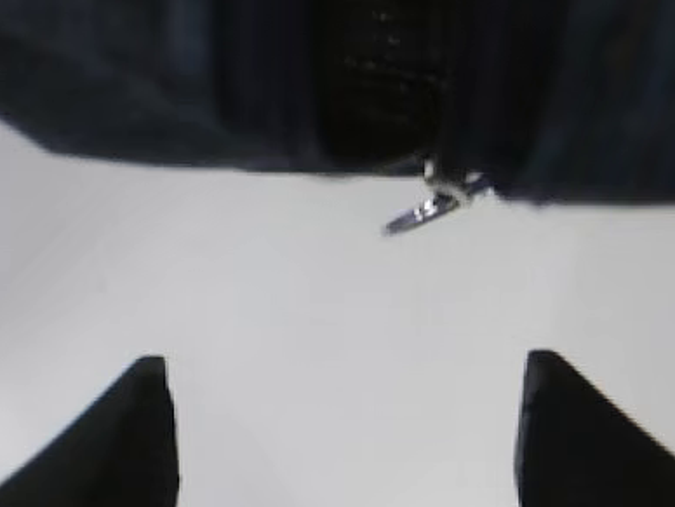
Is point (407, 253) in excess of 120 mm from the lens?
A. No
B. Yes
B
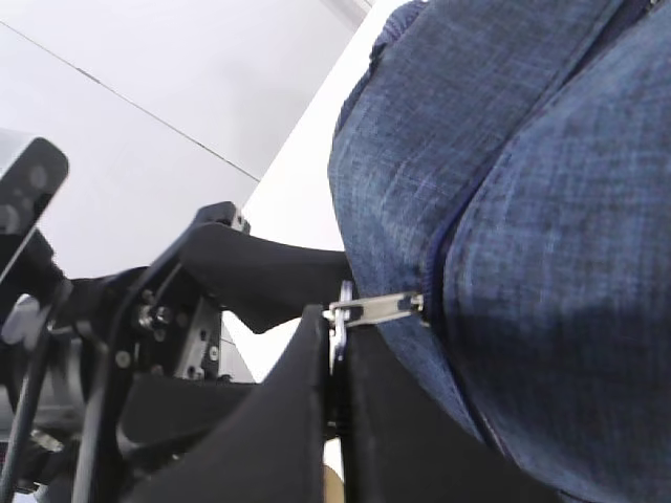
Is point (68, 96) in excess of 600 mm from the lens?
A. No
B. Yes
B
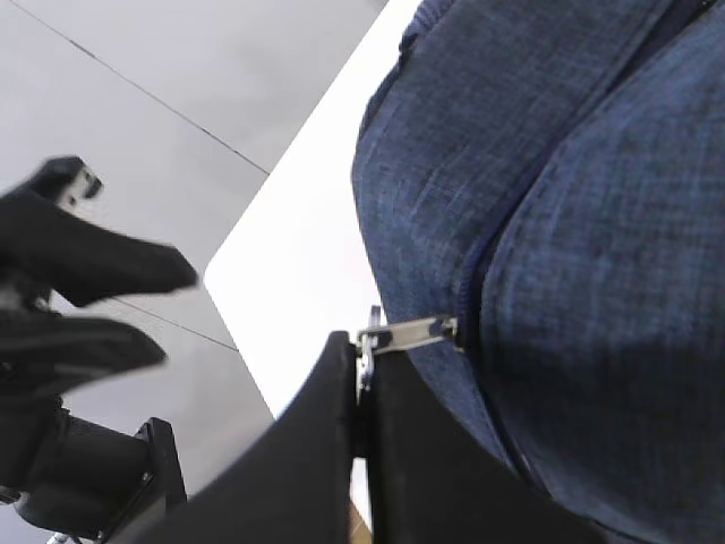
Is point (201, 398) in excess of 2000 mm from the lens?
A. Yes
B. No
B
